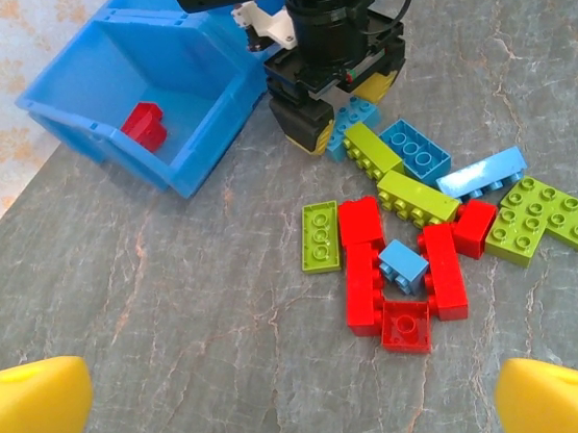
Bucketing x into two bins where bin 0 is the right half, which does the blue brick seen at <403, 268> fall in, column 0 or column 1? column 0
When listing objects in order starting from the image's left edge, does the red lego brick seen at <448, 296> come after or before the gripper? after
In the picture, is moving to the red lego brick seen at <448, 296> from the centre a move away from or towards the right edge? towards
